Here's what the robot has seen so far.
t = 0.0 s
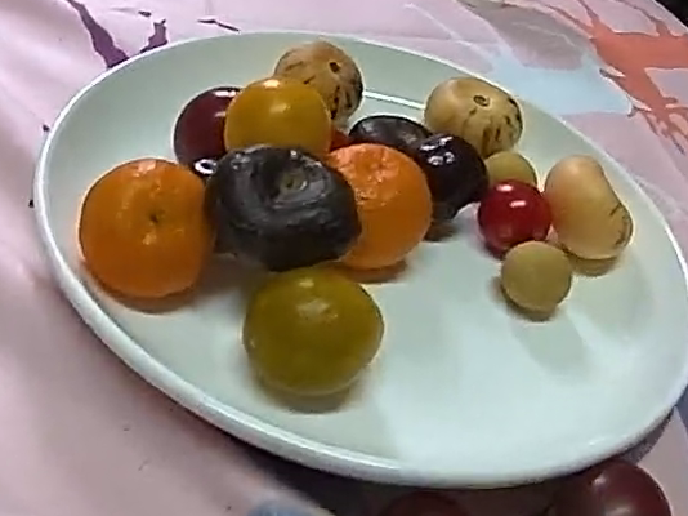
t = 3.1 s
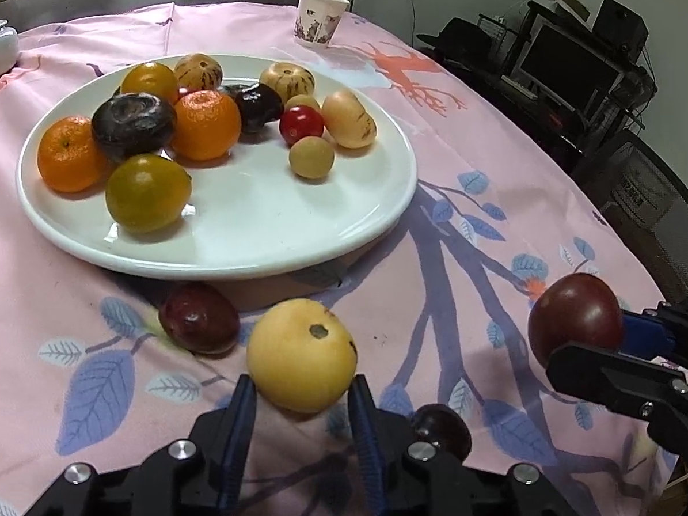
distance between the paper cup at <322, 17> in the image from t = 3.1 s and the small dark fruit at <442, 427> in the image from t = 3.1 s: 49 centimeters
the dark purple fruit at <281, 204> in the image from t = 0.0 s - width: 4 centimeters
